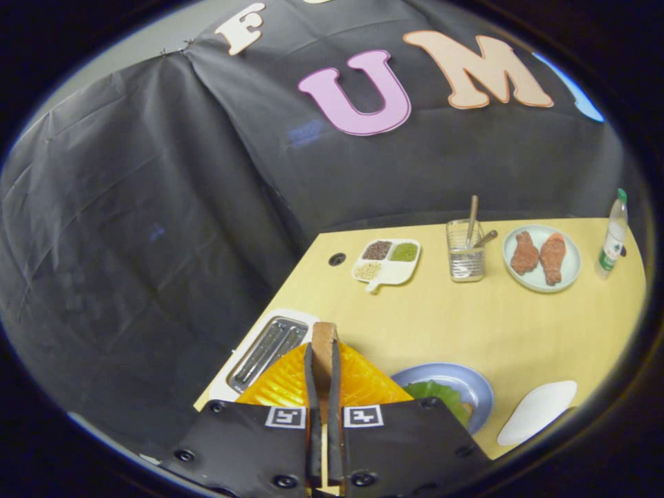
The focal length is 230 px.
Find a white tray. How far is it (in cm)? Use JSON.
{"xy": [398, 270], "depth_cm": 49.9}
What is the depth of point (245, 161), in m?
0.72
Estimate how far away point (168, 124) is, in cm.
48.0
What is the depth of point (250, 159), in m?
0.73
